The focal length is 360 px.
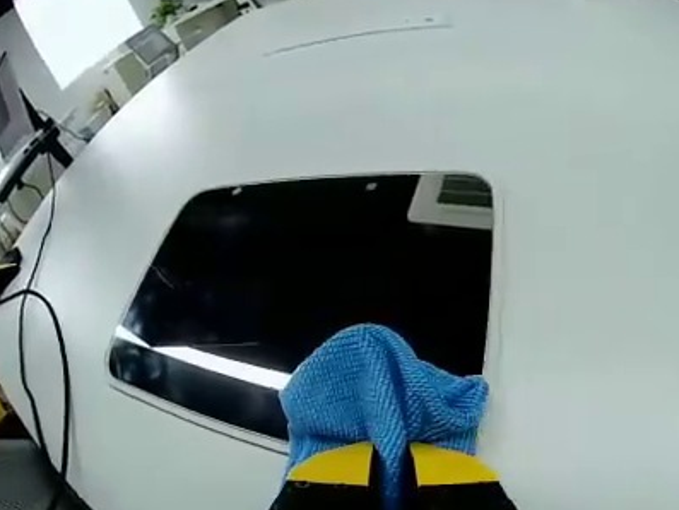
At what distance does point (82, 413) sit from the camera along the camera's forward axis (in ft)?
0.623

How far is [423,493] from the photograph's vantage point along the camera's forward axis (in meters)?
0.071

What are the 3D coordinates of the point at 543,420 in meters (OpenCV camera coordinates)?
(0.080, 0.065, 0.115)

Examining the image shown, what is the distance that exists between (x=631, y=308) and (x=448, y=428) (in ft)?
0.365

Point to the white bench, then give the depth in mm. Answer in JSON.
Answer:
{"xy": [626, 177], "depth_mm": 172}

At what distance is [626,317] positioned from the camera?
0.125 meters

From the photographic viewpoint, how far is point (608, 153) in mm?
188

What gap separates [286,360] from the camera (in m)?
0.162

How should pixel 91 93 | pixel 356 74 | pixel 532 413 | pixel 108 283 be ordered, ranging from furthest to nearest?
pixel 91 93, pixel 356 74, pixel 108 283, pixel 532 413

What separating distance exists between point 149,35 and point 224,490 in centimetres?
356.1

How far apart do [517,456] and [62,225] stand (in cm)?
57.6

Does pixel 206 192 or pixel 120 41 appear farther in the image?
pixel 120 41

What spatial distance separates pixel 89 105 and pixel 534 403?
491.0 cm

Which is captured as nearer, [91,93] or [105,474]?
[105,474]

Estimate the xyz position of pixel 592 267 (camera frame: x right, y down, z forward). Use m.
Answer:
(0.124, 0.004, 0.145)

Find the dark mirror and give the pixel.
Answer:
[318,288]

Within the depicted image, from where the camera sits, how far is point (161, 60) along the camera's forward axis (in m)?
2.540

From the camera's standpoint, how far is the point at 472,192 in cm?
19.1

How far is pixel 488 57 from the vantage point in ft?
1.036
